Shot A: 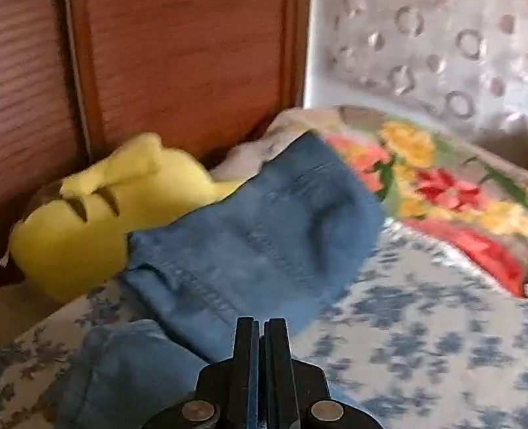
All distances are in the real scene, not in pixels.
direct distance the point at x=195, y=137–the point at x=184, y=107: 0.085m
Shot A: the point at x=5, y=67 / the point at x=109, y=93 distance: 0.221m
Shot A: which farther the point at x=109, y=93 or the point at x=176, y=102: The point at x=176, y=102
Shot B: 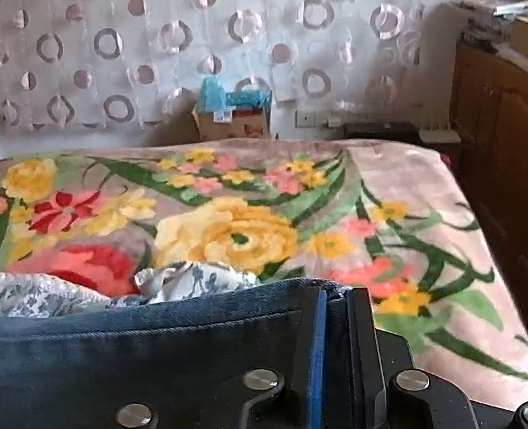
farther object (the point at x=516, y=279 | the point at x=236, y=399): The point at x=516, y=279
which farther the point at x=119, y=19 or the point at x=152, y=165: The point at x=119, y=19
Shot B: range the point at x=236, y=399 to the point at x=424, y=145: 1.729m
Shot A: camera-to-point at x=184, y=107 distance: 0.890m
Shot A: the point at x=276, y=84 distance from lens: 1.117m
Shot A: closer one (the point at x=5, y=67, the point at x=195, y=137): The point at x=5, y=67
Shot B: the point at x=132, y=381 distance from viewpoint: 0.163m
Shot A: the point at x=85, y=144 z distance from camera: 0.728m
